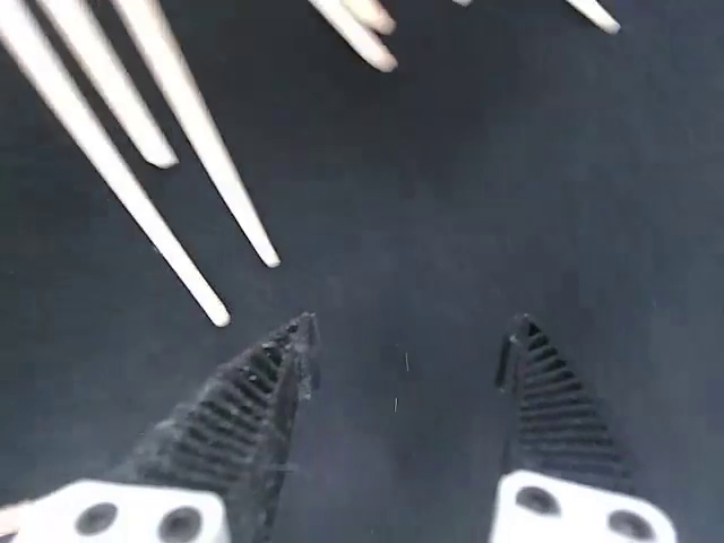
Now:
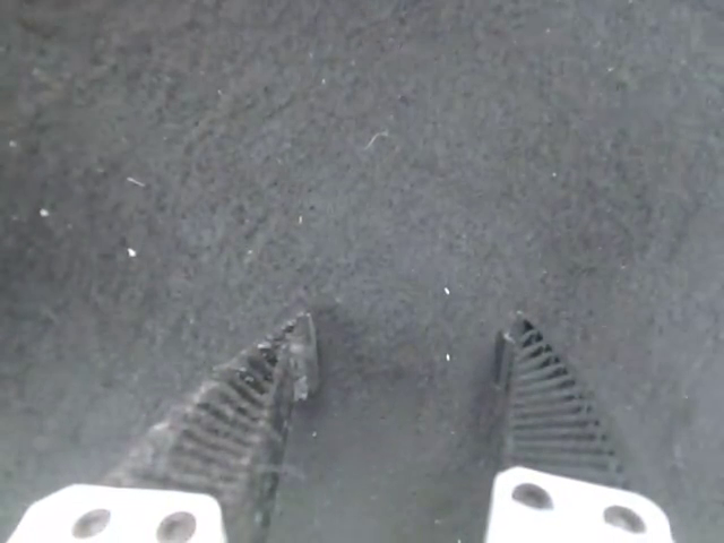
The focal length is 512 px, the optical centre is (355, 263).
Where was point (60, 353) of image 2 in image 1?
[151, 342]
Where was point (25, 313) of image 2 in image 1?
[138, 310]
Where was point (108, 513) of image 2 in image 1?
on the gripper
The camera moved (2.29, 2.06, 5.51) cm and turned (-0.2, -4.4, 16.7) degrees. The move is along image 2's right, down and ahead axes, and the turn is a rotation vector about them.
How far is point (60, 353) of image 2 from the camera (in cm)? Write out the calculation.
In image 1: (151, 342)
Lens distortion: small
Corrected for the turn = (151, 342) rotated by (0.2, 4.4, -16.7) degrees = (225, 387)
Parallax in x = 225 − 60 = 165 px
Pixels from centre = 225 − 355 = -130 px
Depth = (focal length × move right − pixels from centre × move ahead) / parallax = (512 × 2.29 − (-130) × 5.51) / 165 = (1172.48 − (-716.3)) / 165 = 1888.78 / 165 = 11.4 cm
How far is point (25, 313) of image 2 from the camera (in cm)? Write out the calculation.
In image 1: (138, 310)
Lens distortion: small
Corrected for the turn = (138, 310) rotated by (0.2, 4.4, -16.7) degrees = (204, 360)
Parallax in x = 204 − 25 = 179 px
Pixels from centre = 204 − 355 = -151 px
Depth = (focal length × move right − pixels from centre × move ahead) / parallax = (512 × 2.29 − (-151) × 5.51) / 179 = (1172.48 − (-832.01)) / 179 = 2004.49 / 179 = 11.2 cm
